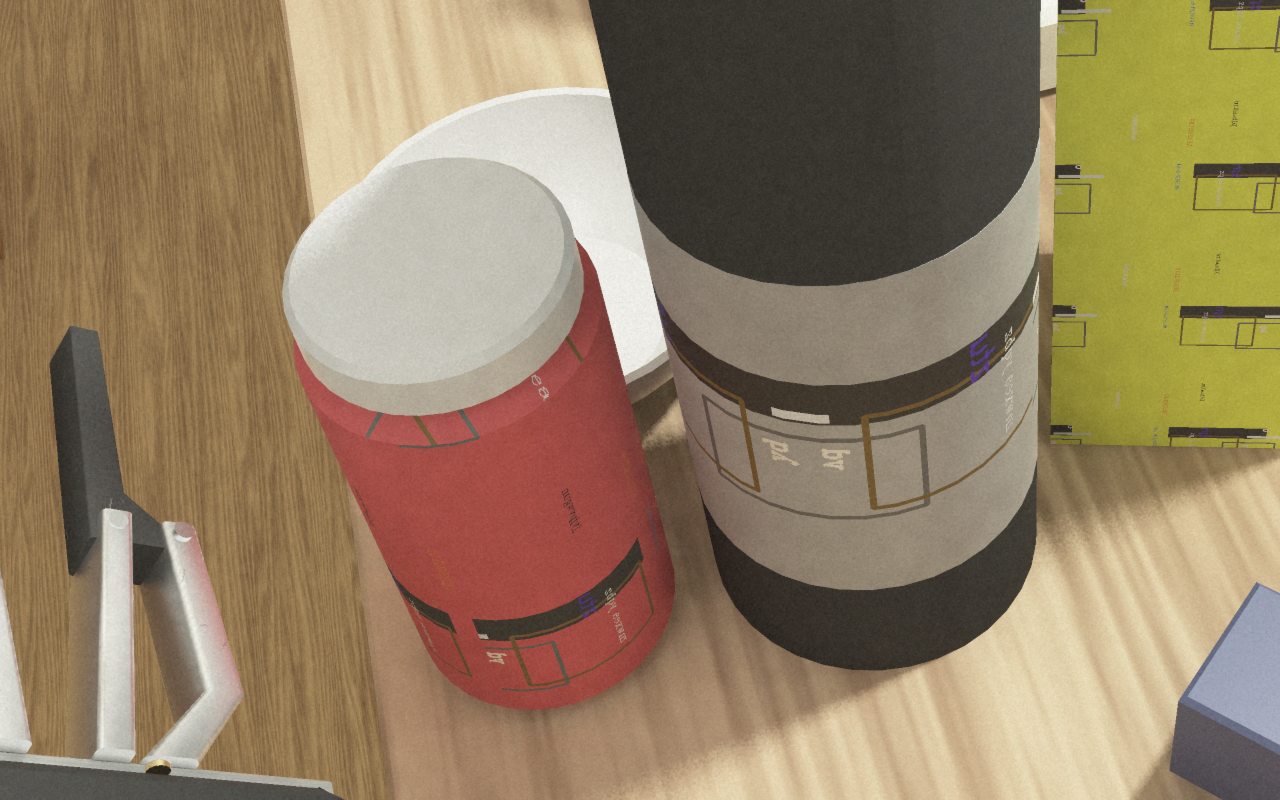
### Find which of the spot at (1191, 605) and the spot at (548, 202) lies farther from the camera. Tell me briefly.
The spot at (1191, 605), by depth.

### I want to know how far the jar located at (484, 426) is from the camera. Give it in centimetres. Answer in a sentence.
It's about 42.4 cm away.

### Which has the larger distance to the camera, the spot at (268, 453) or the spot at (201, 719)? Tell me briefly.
Probably the spot at (268, 453).

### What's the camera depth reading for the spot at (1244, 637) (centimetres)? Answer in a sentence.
That's 46.3 cm.

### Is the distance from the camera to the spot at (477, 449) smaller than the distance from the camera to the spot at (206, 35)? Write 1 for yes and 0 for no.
1

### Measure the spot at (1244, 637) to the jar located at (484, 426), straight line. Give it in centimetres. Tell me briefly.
Around 18.6 cm, point to point.

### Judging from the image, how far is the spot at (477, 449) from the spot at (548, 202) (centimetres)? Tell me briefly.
Approximately 5.7 cm.

